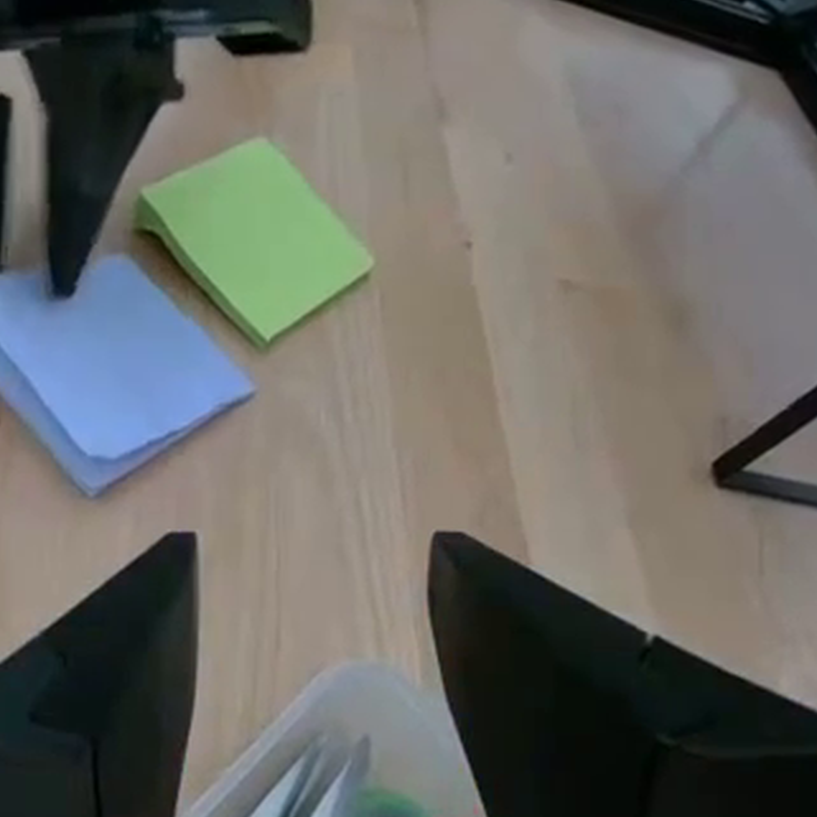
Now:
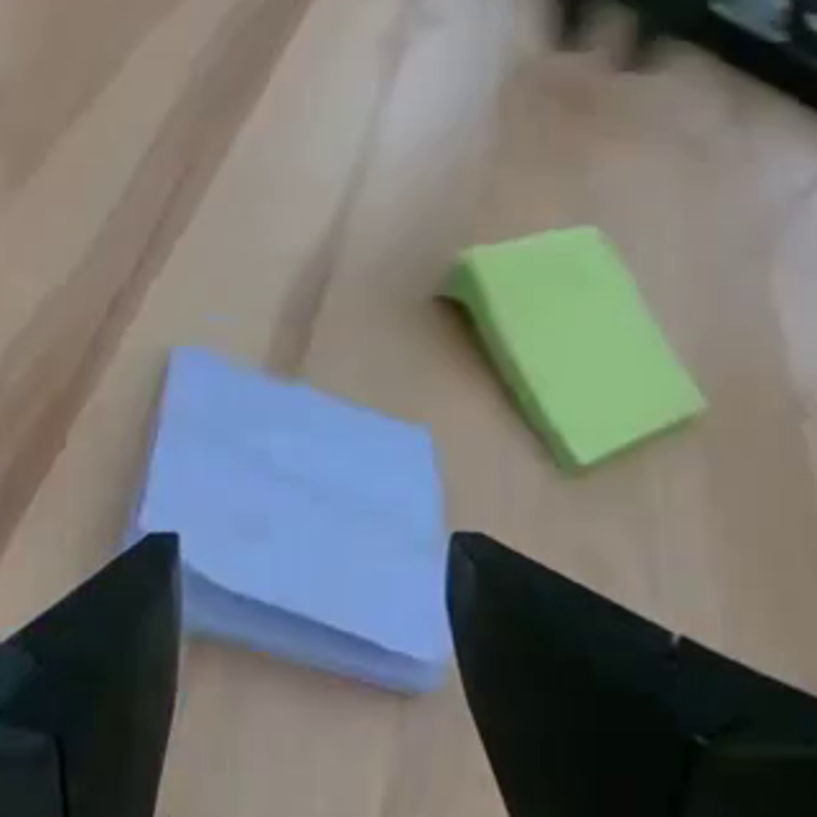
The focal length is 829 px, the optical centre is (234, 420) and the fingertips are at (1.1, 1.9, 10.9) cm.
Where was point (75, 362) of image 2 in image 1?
out of view
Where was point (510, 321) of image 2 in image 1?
[188, 245]
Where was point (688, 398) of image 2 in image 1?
[360, 262]
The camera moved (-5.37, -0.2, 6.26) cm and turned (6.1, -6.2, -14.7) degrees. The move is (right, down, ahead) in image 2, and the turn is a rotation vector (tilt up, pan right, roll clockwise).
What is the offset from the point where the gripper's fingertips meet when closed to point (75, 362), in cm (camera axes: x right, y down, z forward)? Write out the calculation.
Match in image 1: out of view, so can't triangulate
Estimated depth ≈ 20.8 cm
Right of the camera = (x − centre x) × depth ÷ focal length = (75 − 234) × 20.8 ÷ 829 = -4.0 cm
Down from the camera = (y − centre y) × depth ÷ focal length = (362 − 420) × 20.8 ÷ 829 = -1.5 cm
From the fingertips = (right, down, depth) − fingertips = (-4.0, -1.5, 20.8) − (1.1, 1.9, 10.9) = (-5.1, -3.4, 9.9) cm
Between the fingers? no
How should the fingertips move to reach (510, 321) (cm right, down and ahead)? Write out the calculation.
Match in image 1: (188, 245)
Lens distortion: small
With the camera's turn undone = (188, 245) rotated by (-6.1, 6.2, 14.7) degrees = (311, 340)
Disparity in x = 311 − 510 = -199 px
Pixels from centre = 311 − 234 = 77 px
Depth = (focal length × move right − pixels from centre × move ahead) ÷ disparity = (829 × (-5.37) − 77 × 6.26) ÷ (-199) = (-4451.73 − 482.02) ÷ (-199) = -4933.75 ÷ (-199) = 24.8 cm
Right of the camera = (x − centre x) × depth ÷ focal length = (510 − 234) × 24.8 ÷ 829 = 8.3 cm
Down from the camera = (y − centre y) × depth ÷ focal length = (321 − 420) × 24.8 ÷ 829 = -3.0 cm
From the fingertips = (right, down, depth) − fingertips = (8.3, -3.0, 24.8) − (1.1, 1.9, 10.9) = (7.2, -4.9, 13.9) cm
Between the fingers? no
